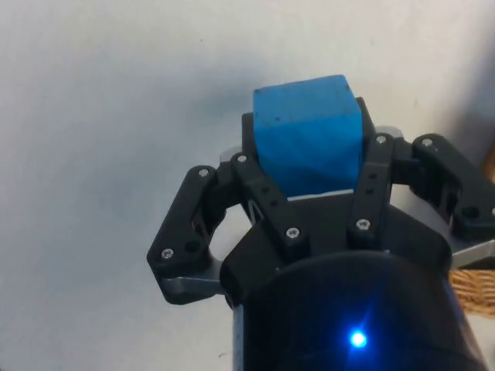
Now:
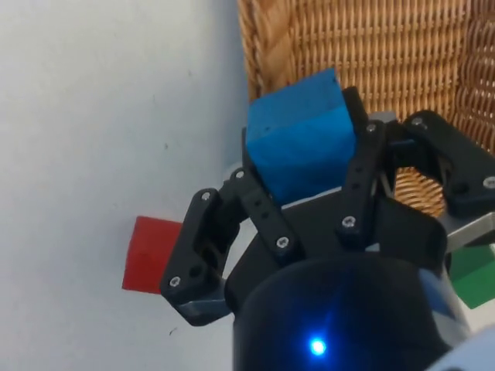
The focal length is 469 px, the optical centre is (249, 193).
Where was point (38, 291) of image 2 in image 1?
[109, 276]
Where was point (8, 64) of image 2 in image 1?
[244, 29]
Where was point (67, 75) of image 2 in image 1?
[298, 63]
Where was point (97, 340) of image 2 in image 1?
[137, 345]
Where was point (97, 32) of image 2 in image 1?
[357, 32]
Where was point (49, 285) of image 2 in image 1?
[126, 273]
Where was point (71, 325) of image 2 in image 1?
[120, 322]
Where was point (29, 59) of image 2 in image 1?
[270, 32]
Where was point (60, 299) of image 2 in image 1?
[128, 291]
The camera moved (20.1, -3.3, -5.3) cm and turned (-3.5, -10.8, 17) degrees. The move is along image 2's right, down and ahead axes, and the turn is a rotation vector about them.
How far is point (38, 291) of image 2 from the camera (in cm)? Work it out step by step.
Same point in image 1: (109, 276)
Lens distortion: small
Without the rotation = (109, 276) rotated by (3.5, 10.8, -17) degrees = (226, 268)
Parallax in x = 226 - 38 = 188 px
Pixels from centre = 226 - 249 = -23 px
Depth = (focal length · move right - pixels from centre · move ahead) / parallax = (469 · 20.1 - (-23) · (-5.3)) / 188 = (9426.9 - 121.9) / 188 = 9305 / 188 = 49.5 cm
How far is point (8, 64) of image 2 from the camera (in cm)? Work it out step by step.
Same point in image 1: (244, 29)
Lens distortion: small
Without the rotation = (244, 29) rotated by (3.5, 10.8, -17) degrees = (279, -9)
Parallax in x = 279 - 8 = 271 px
Pixels from centre = 279 - 249 = 30 px
Depth = (focal length · move right - pixels from centre · move ahead) / parallax = (469 · 20.1 - 30 · (-5.3)) / 271 = (9426.9 - (-159)) / 271 = 9585.9 / 271 = 35.4 cm
